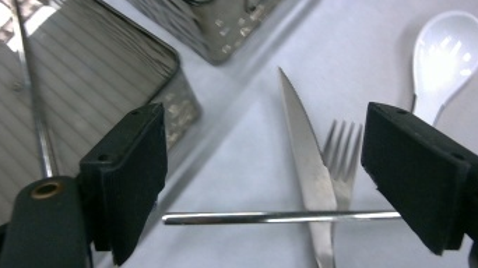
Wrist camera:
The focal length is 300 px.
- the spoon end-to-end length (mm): 68
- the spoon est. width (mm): 41
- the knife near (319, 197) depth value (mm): 183
